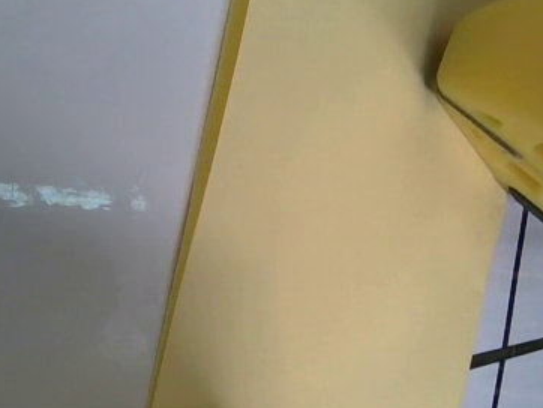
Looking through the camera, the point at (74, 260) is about 7.0 centimeters away.
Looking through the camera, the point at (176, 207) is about 8.1 centimeters away.
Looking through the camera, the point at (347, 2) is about 10.3 centimeters away.
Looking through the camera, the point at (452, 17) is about 12.8 centimeters away.
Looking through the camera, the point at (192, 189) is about 8.2 centimeters away.
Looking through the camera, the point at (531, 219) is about 17.1 centimeters away.
